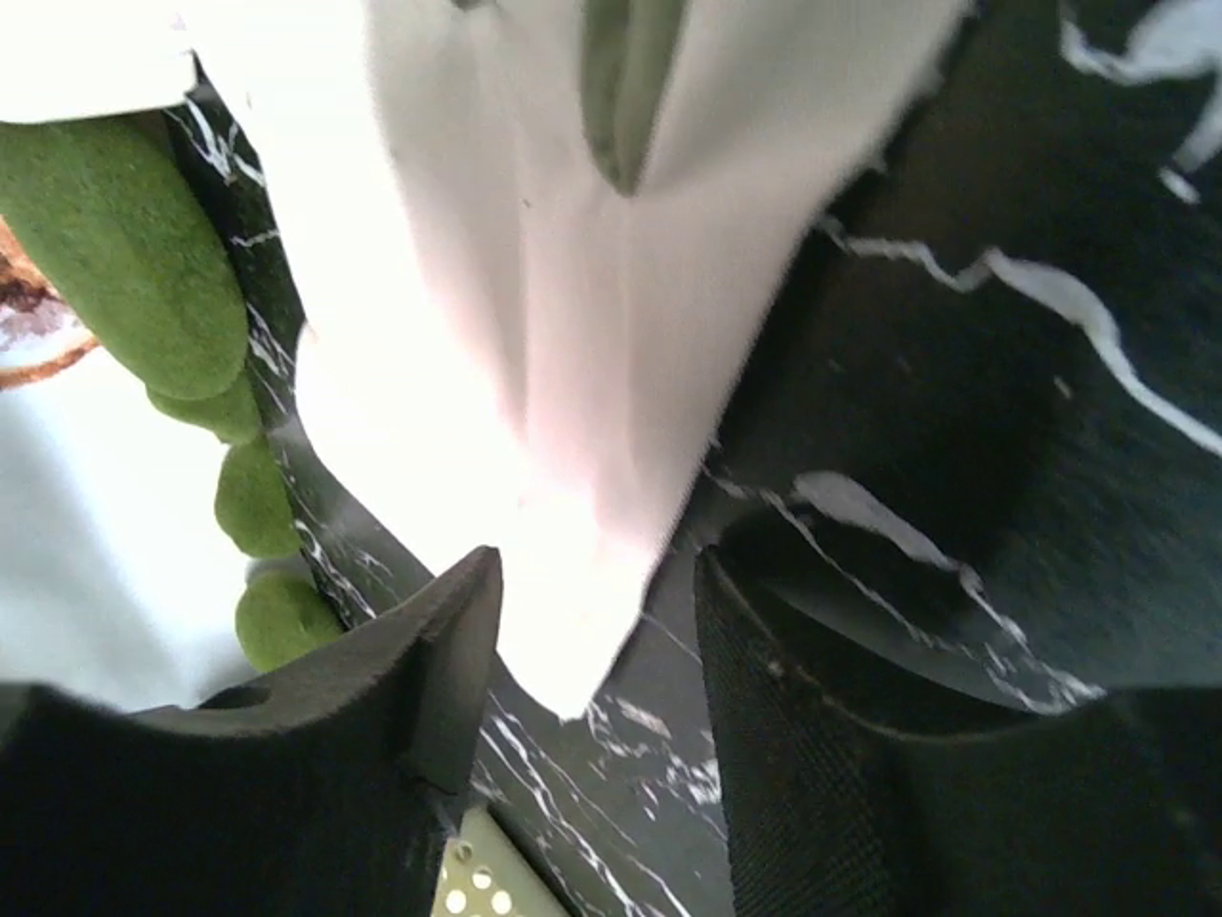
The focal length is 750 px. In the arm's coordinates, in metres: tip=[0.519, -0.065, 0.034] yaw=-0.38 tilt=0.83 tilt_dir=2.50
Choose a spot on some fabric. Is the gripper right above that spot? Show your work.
Fabric: at (527, 339)
Where the gripper would land: (644, 535)
Offset right in the picture: about -0.035 m
Offset up in the picture: about 0.033 m
Picture right, in the arm's axes = (cos(yaw), sin(yaw)) = (cos(-0.38), sin(-0.38)) = (0.929, -0.371)
Picture up, in the arm's axes = (-sin(yaw), cos(yaw)) = (0.371, 0.929)
Move = offset right * picture right + offset up * picture up = -0.035 * (0.929, -0.371) + 0.033 * (0.371, 0.929) = (-0.020, 0.044) m
New position = tip + move = (0.519, -0.065) + (-0.020, 0.044) = (0.499, -0.021) m
Distance to move = sqrt((-0.020)^2 + 0.044^2) = 0.048 m
Lined up (within 0.02 m)? 0.048 >= 0.02, so no
